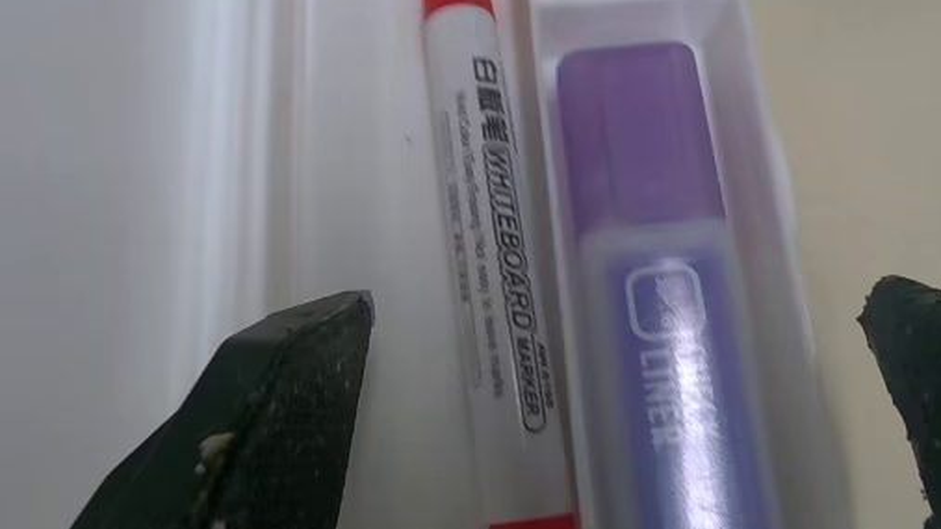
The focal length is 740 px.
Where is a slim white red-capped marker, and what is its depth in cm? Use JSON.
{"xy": [485, 303], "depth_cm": 13.2}
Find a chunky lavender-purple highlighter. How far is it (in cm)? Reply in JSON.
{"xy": [674, 357], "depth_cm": 11.8}
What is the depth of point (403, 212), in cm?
14.6
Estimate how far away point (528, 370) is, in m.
0.13
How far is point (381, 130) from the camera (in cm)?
15.1
